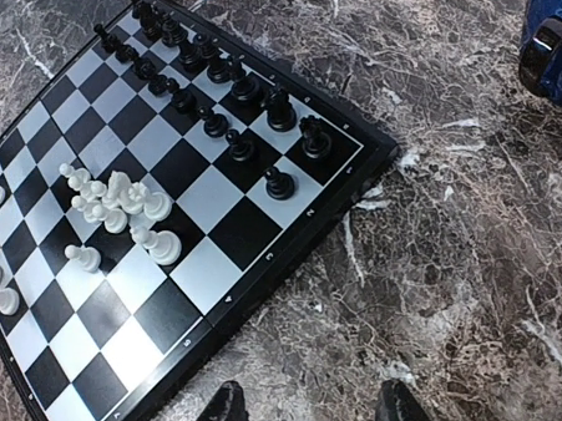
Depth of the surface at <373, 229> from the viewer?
It's roughly 9.2 in from the lens.
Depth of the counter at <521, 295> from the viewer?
It's roughly 7.8 in from the lens.
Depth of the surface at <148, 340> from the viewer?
It's roughly 8.9 in from the lens.
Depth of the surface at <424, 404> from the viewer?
It's roughly 7.6 in from the lens.
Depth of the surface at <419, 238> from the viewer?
It's roughly 8.8 in from the lens.
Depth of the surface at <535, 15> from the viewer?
It's roughly 7.5 in from the lens.
